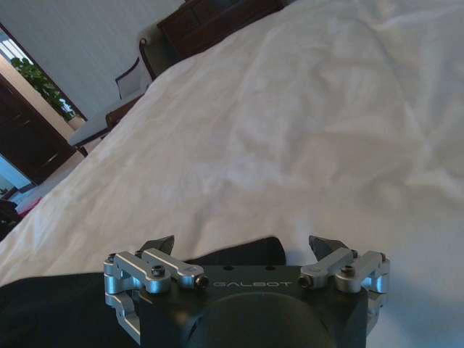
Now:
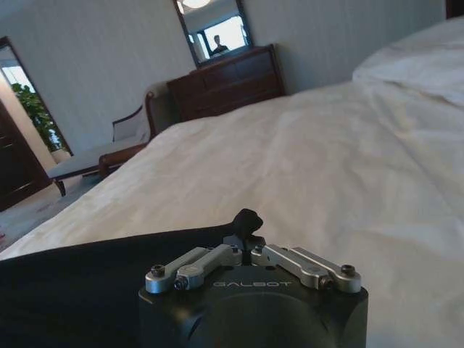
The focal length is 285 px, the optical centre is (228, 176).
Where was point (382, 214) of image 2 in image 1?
[340, 113]
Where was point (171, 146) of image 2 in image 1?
[162, 90]
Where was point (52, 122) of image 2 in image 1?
[59, 91]
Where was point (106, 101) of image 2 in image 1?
[104, 58]
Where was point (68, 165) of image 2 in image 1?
[84, 131]
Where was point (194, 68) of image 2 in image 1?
[183, 2]
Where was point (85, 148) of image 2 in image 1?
[96, 111]
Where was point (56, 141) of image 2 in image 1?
[69, 109]
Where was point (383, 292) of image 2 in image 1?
[325, 183]
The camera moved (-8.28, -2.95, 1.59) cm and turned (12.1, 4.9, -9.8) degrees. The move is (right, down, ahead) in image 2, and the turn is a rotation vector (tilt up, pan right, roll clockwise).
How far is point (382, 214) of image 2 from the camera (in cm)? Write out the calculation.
In image 1: (340, 113)
Lens distortion: small
Corrected for the turn = (340, 113) rotated by (-12.1, -4.9, 9.8) degrees = (315, 192)
Parallax in x = 315 − 382 = -67 px
Pixels from centre = 315 − 228 = 87 px
Depth = (focal length × move right − pixels from centre × move ahead) ÷ parallax = (285 × (-8.28) − 87 × 1.59) ÷ (-67) = (-2359.8 − 138.33) ÷ (-67) = -2498.13 ÷ (-67) = 37.3 cm
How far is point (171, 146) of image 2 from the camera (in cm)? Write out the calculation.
In image 1: (162, 90)
Lens distortion: small
Corrected for the turn = (162, 90) rotated by (-12.1, -4.9, 9.8) degrees = (150, 140)
Parallax in x = 150 − 171 = -21 px
Pixels from centre = 150 − 228 = -78 px
Depth = (focal length × move right − pixels from centre × move ahead) ÷ parallax = (285 × (-8.28) − (-78) × 1.59) ÷ (-21) = (-2359.8 − (-124.02)) ÷ (-21) = -2235.78 ÷ (-21) = 106.5 cm
